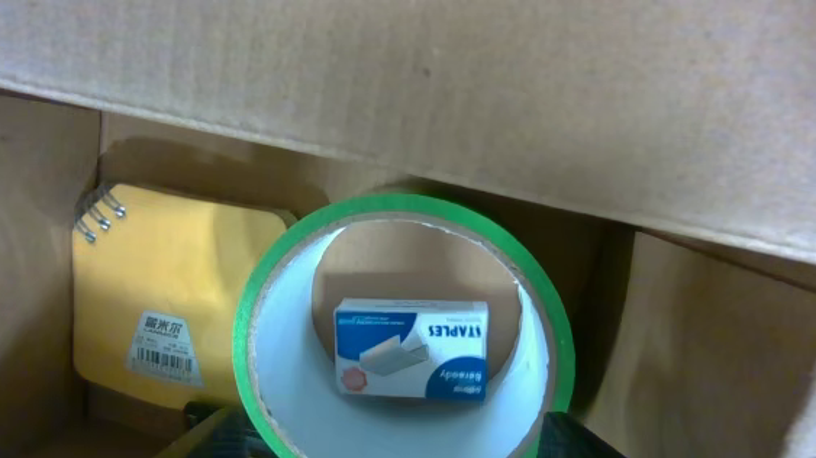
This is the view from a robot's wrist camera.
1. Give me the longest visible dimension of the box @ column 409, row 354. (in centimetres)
5.0 centimeters
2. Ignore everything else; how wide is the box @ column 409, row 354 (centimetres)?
3.3 centimeters
